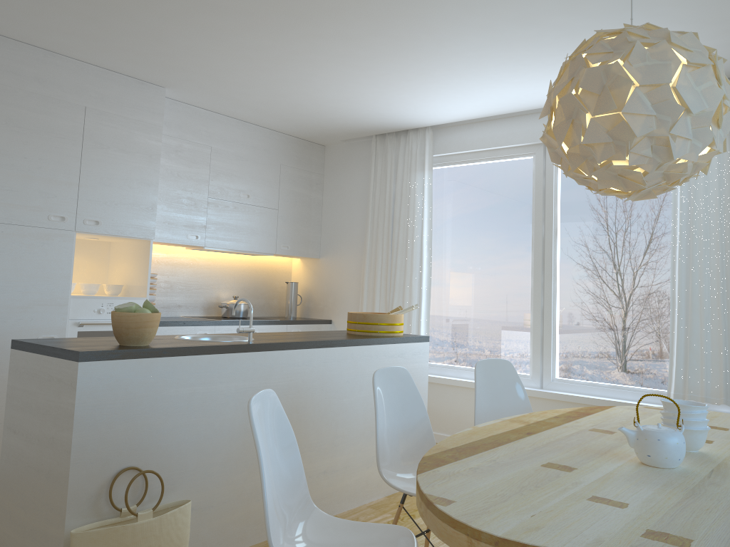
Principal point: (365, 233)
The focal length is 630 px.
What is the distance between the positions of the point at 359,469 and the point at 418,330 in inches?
75.2

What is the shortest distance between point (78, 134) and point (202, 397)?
7.67 feet

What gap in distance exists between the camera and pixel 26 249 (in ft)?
13.0

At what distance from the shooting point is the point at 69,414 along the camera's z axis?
2.37 metres

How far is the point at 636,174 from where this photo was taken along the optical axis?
210 centimetres

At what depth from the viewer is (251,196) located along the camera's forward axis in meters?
5.66

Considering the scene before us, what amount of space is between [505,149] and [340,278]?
2020mm

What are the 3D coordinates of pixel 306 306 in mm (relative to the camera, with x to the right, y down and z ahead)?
(-587, 737, 6376)

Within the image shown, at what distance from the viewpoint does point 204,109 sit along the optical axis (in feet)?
17.4

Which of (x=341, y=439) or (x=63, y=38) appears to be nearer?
(x=341, y=439)

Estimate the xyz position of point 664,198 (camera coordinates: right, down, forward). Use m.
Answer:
(2.10, -0.25, 4.44)

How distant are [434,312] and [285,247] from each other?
5.06ft

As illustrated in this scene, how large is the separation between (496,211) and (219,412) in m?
3.12

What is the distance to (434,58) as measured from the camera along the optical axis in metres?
3.96

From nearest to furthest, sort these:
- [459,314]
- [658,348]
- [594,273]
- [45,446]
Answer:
[45,446], [658,348], [594,273], [459,314]

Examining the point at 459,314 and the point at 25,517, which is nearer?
the point at 25,517

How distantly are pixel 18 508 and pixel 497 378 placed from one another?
2248 millimetres

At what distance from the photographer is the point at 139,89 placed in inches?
181

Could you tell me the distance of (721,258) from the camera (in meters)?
4.00

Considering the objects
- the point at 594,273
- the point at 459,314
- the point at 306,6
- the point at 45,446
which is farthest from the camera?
the point at 459,314

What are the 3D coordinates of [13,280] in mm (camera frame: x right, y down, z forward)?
(-2167, 287, 3894)

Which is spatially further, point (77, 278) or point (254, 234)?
point (254, 234)

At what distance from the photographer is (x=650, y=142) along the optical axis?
80.3 inches
